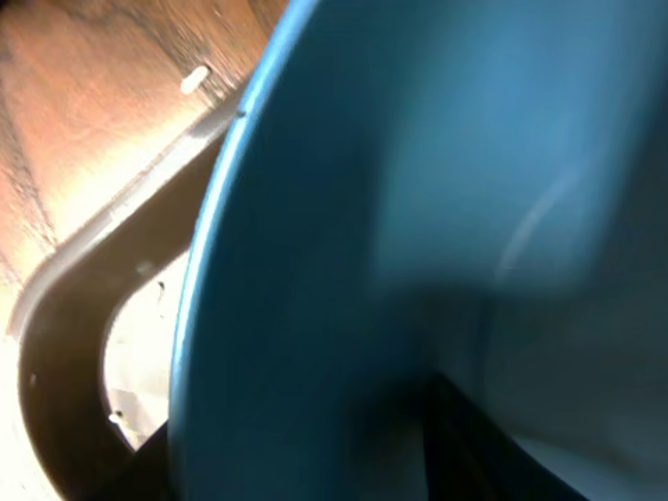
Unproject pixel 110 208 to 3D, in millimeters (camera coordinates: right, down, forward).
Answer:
(-51, -10, 103)

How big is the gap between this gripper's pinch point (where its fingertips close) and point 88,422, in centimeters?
6.5

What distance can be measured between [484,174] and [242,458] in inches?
2.48

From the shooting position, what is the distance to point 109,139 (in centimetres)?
10.0

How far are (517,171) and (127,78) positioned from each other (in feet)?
0.267

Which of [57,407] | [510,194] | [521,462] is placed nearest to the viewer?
[521,462]

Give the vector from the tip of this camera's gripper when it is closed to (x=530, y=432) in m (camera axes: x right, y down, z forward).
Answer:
(0.043, 0.004, 0.000)

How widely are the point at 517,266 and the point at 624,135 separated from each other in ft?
0.096

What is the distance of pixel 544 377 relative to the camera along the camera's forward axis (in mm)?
93

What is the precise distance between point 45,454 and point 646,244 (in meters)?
0.138

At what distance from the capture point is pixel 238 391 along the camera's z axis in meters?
0.070

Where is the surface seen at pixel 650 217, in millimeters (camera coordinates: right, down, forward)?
(58, -6, 82)

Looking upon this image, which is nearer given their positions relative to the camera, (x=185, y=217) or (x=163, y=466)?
(x=163, y=466)

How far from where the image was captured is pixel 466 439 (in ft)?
0.222

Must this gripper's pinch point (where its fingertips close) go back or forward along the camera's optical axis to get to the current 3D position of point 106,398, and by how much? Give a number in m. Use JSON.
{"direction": "forward", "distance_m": 0.022}

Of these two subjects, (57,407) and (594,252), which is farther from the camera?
(57,407)

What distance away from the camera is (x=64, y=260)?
0.303 feet

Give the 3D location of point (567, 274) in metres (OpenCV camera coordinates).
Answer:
(0.045, 0.005, 0.087)

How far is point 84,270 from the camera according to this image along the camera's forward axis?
0.313ft

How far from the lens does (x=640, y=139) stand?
0.079 m

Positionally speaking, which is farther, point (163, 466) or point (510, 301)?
point (510, 301)

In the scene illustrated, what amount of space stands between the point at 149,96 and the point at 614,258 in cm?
9.9

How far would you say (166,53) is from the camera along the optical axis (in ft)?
0.304

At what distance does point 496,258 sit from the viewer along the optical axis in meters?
0.086

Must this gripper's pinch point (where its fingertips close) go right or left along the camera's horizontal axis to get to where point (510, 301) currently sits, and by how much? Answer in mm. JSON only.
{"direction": "right", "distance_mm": 36}

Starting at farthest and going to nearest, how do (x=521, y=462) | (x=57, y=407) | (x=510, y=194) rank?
1. (x=57, y=407)
2. (x=510, y=194)
3. (x=521, y=462)
